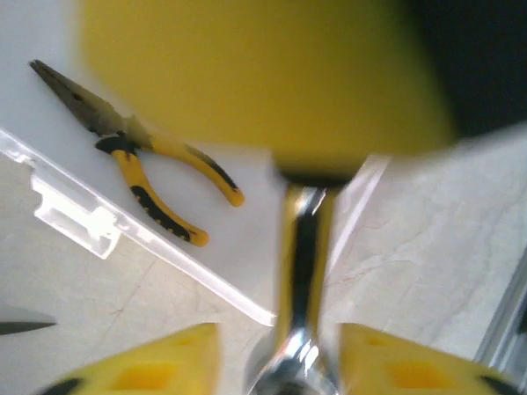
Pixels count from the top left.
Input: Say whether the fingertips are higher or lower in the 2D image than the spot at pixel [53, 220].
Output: Lower
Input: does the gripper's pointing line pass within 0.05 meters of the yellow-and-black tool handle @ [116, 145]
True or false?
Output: False
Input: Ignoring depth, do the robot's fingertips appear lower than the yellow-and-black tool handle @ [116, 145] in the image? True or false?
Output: True
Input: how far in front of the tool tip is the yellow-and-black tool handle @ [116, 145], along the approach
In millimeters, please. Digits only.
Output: 155
